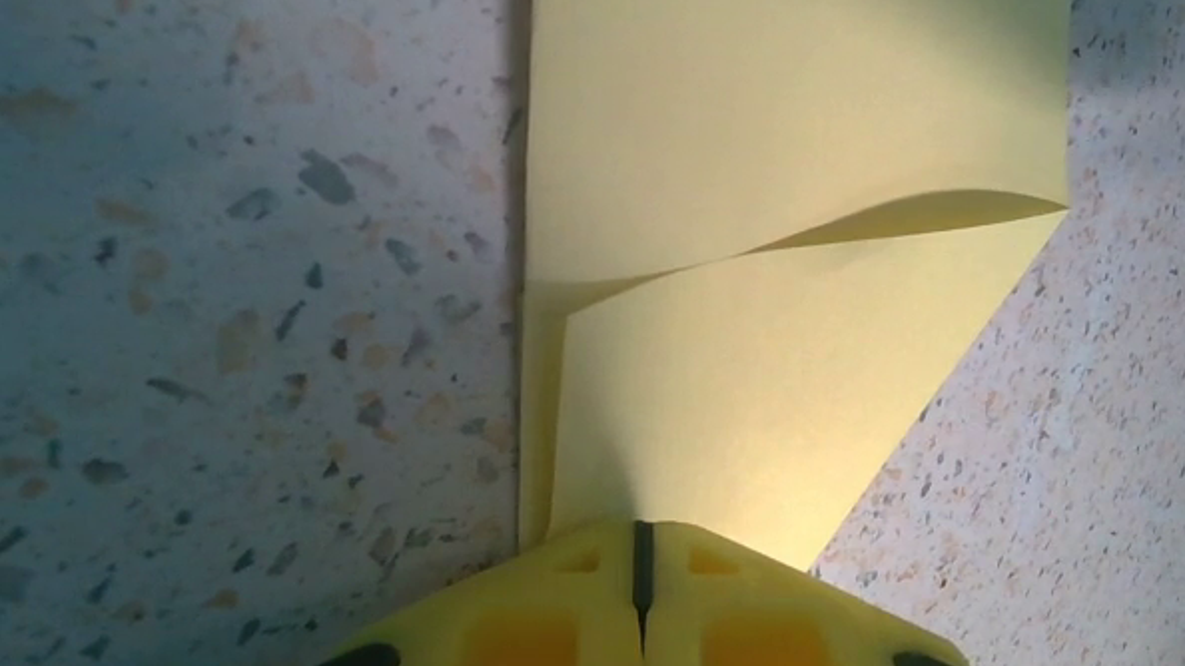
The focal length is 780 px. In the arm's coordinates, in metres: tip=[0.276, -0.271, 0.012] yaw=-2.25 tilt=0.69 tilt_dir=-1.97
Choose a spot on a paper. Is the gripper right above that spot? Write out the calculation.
Paper: at (800, 4)
Spot straight below the gripper: (629, 550)
Offset right in the image ≈ 0.024 m
Offset up in the image ≈ 0.064 m
Image right, in the arm's axes = (cos(yaw), sin(yaw)) = (cos(-2.25), sin(-2.25)) = (-0.628, -0.778)
Image up, in the arm's axes = (-sin(yaw), cos(yaw)) = (0.778, -0.628)
Move = offset right × image right + offset up × image up = 0.024 × (-0.628, -0.778) + 0.064 × (0.778, -0.628) = (0.035, -0.059) m
New position = tip + move = (0.276, -0.271) + (0.035, -0.059) = (0.311, -0.330) m
Length of the move = √(0.035² + (-0.059)²) = 0.069 m
Lined up (within 0.02 m)? 0.069 ≥ 0.02, so no
